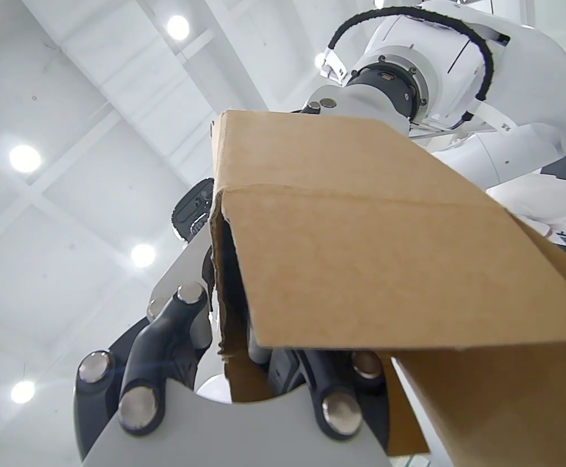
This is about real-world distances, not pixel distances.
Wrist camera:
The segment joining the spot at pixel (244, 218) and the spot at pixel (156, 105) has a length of thirteen feet.
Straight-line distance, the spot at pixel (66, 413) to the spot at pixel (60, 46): eighteen feet.
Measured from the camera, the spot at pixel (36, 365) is twelve feet away.
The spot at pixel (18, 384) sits eleven feet from the camera.
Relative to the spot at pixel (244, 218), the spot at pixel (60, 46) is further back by eight feet.
